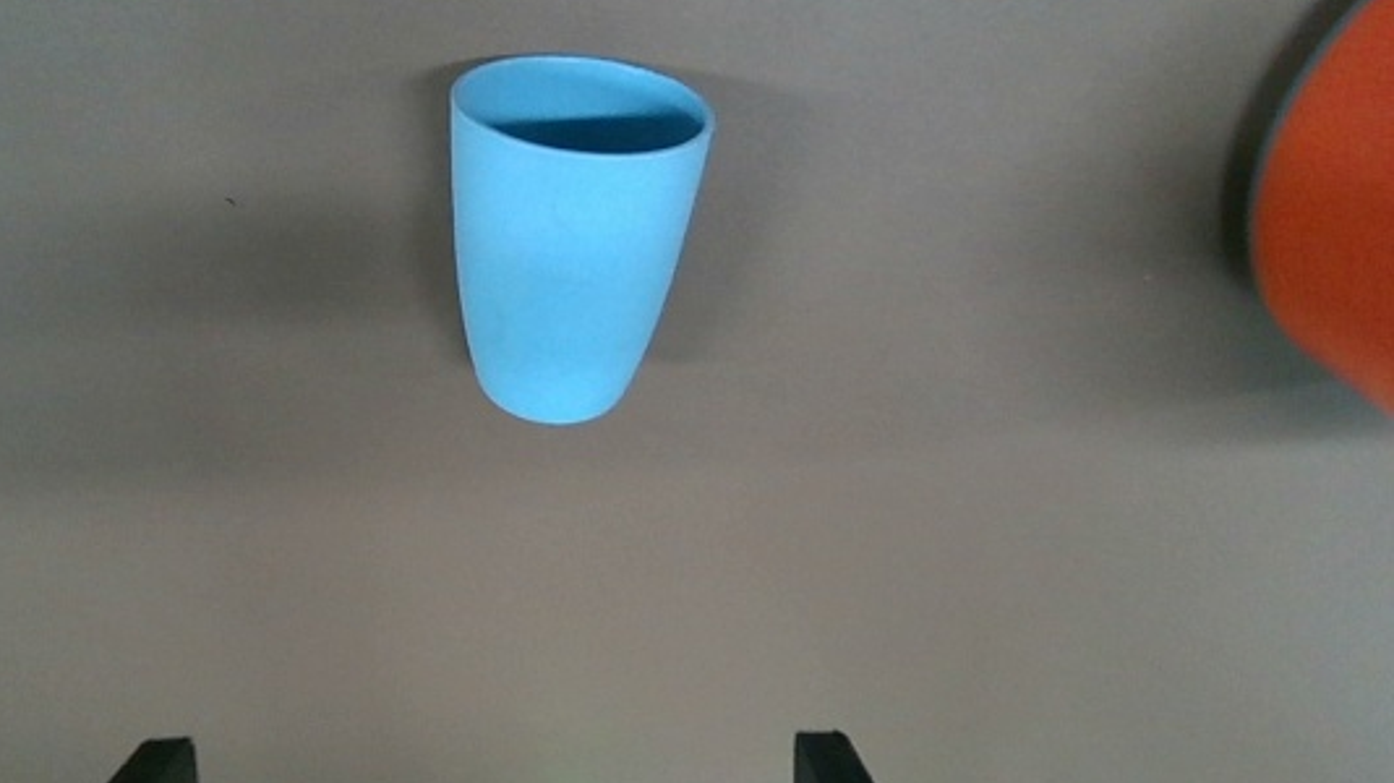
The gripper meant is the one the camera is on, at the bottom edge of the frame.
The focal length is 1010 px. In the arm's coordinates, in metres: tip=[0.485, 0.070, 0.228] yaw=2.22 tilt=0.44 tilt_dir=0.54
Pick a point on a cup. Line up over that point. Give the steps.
Cup: at (575, 246)
Where the gripper would land: (549, 290)
Error right in the picture ≈ 0.009 m
Error up in the picture ≈ 0.015 m
Picture right, in the arm's axes = (cos(yaw), sin(yaw)) = (cos(2.22), sin(2.22)) = (-0.605, 0.797)
Picture up, in the arm's axes = (-sin(yaw), cos(yaw)) = (-0.797, -0.605)
Move = error right × picture right + error up × picture up = 0.009 × (-0.605, 0.797) + 0.015 × (-0.797, -0.605) = (-0.017, -0.002) m
Goal = tip + move = (0.485, 0.070) + (-0.017, -0.002) = (0.468, 0.068) m
Distance to move = √((-0.017)² + (-0.002)²) = 0.017 m
Lined up already (within 0.02 m)? 0.017 < 0.02, so yes
